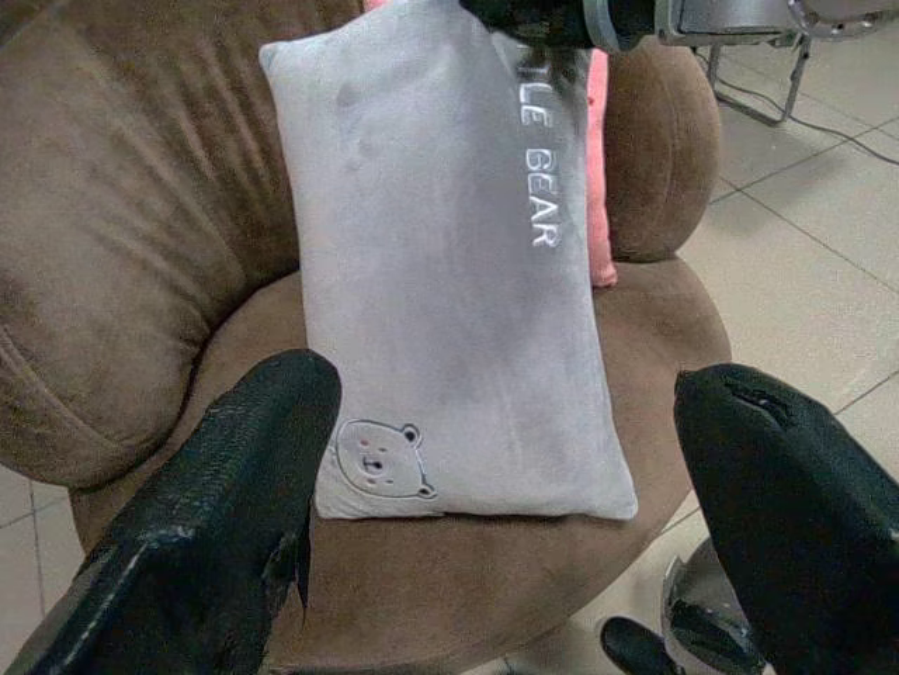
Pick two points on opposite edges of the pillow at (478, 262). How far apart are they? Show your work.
Real size ≈ 22.5 cm
Opposite edges: (304, 281), (586, 251)
Size in the image = √((586 − 304)² + (281 − 251)²) = 284 px
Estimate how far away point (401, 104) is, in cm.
40.7
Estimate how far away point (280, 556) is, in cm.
7.2
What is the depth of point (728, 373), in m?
0.095
